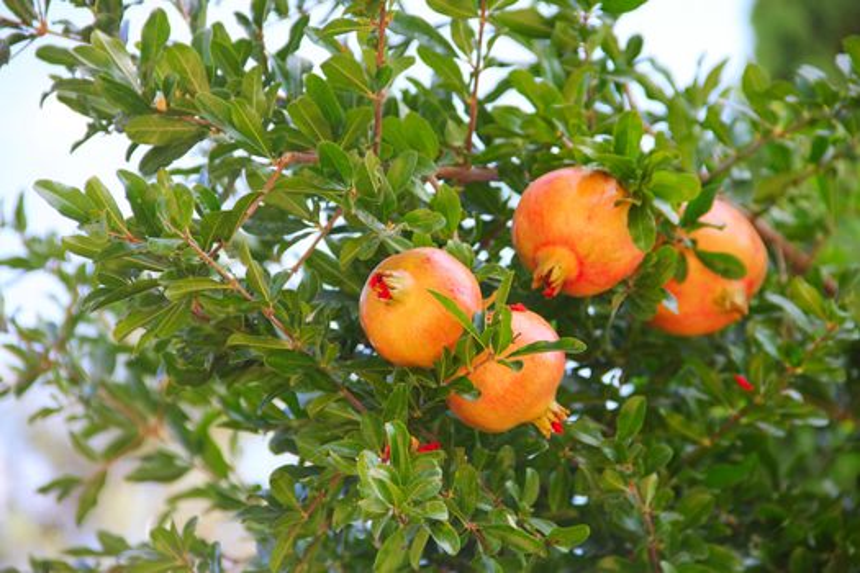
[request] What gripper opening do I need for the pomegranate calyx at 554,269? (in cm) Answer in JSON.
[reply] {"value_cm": 2.5}
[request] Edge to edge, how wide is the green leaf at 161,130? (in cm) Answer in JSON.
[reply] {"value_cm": 1.8}
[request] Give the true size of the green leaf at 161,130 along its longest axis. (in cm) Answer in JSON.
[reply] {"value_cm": 4.8}
